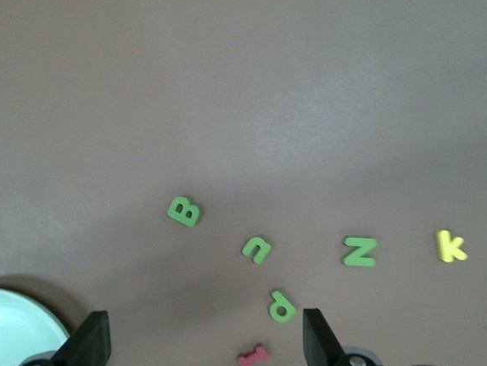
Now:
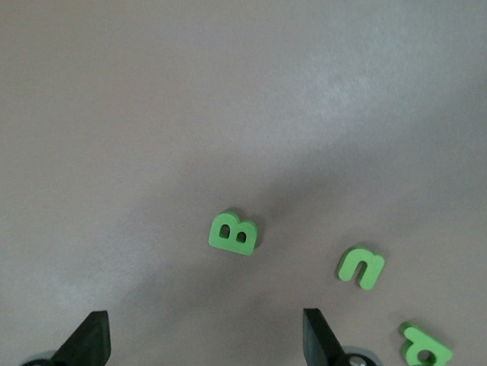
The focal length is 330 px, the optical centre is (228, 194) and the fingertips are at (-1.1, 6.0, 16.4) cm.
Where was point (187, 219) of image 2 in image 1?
[156, 195]
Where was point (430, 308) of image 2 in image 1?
[290, 282]
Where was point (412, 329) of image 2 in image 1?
[277, 292]
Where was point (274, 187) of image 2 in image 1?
[216, 188]
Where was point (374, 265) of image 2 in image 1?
[264, 249]
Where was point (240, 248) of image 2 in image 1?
[186, 221]
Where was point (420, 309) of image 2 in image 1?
[284, 282]
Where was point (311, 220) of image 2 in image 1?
[234, 214]
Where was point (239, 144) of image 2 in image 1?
[201, 156]
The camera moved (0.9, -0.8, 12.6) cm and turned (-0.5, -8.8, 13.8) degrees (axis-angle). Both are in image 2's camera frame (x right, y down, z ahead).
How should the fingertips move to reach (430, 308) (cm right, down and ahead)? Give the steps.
In image 1: (290, 282)
Lens distortion: small
With the camera's turn undone = (290, 282) rotated by (0.5, 8.8, -13.8) degrees = (364, 259)
Disparity in x = 364 - 430 = -66 px
Pixels from centre = 364 - 228 = 136 px
Depth = (focal length × move right - pixels from centre × move ahead) / disparity = (330 × 0.9 - 136 × 12.6) / (-66) = (297 - 1713.6) / (-66) = -1416.6 / (-66) = 21.5 cm
Right of the camera ≈ 13.4 cm
Down from the camera ≈ 7.5 cm
Offset = (right, down, depth) - fingertips = (13.4, 7.5, 21.5) - (-1.1, 6.0, 16.4) = (14.5, 1.5, 5.1) cm
Is that point where the fingertips would close? no
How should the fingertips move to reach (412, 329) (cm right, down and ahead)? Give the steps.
In image 1: (277, 292)
Lens distortion: small
With the camera's turn undone = (277, 292) rotated by (0.5, 8.8, -13.8) degrees = (353, 272)
Disparity in x = 353 - 412 = -59 px
Pixels from centre = 353 - 228 = 125 px
Depth = (focal length × move right - pixels from centre × move ahead) / disparity = (330 × 0.9 - 125 × 12.6) / (-59) = (297 - 1575) / (-59) = -1278 / (-59) = 21.7 cm
Right of the camera ≈ 12.3 cm
Down from the camera ≈ 9.0 cm
Offset = (right, down, depth) - fingertips = (12.3, 9.0, 21.7) - (-1.1, 6.0, 16.4) = (13.4, 3.0, 5.3) cm
Is that point where the fingertips would close? no
